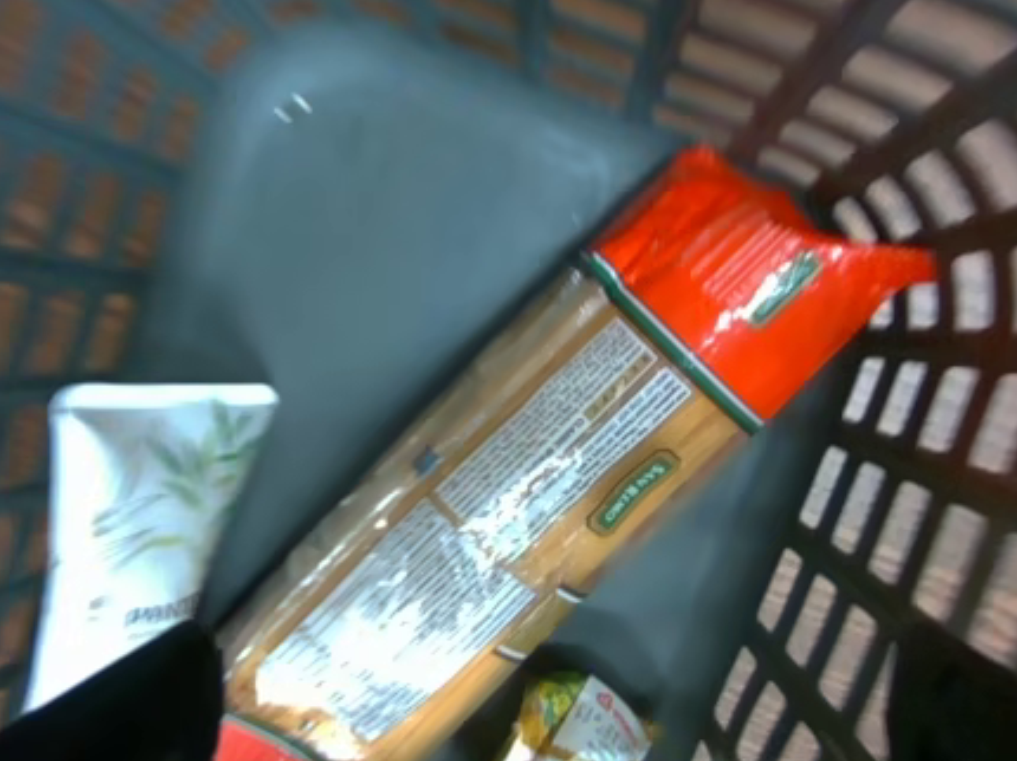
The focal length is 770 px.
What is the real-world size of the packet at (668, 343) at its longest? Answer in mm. 226
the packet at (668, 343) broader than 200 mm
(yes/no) No.
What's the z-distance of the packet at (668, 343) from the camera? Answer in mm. 217
